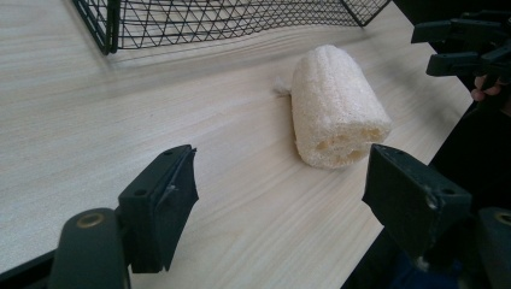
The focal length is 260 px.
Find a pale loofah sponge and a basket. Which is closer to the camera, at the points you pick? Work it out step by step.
Pale loofah sponge: at (341, 121), depth ≈ 16.3 cm
Basket: at (130, 24), depth ≈ 19.0 cm
Comparison: 16.3 < 19.0
Answer: pale loofah sponge
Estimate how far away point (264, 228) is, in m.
0.17
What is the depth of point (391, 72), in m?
0.37
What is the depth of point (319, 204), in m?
0.20
